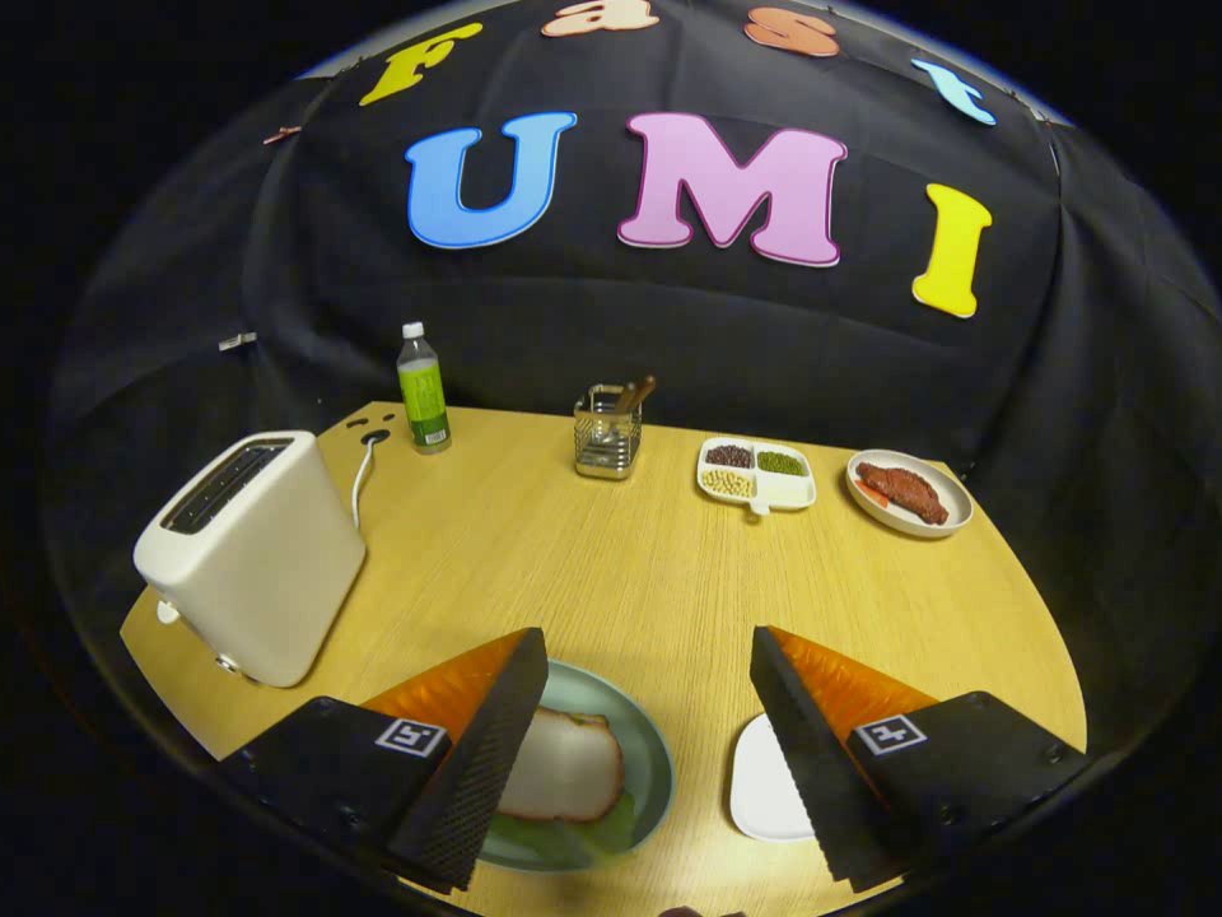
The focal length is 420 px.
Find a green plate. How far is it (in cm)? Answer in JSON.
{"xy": [647, 752], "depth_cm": 21.6}
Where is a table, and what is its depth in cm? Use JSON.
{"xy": [619, 572], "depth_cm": 38.8}
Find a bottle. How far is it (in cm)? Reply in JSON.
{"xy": [423, 405], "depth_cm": 51.2}
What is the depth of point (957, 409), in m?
0.660
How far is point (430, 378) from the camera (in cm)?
50.3
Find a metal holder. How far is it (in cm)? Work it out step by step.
Pixel: (610, 433)
Edges: (574, 431), (640, 431)
Size in the image = 640 - 574 = 66 px
Physical size ~ 8.6 cm
Distance = focal length * physical size / size in the image = 420 * 8.6 / 66 = 54.7 cm
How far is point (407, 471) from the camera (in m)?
0.500
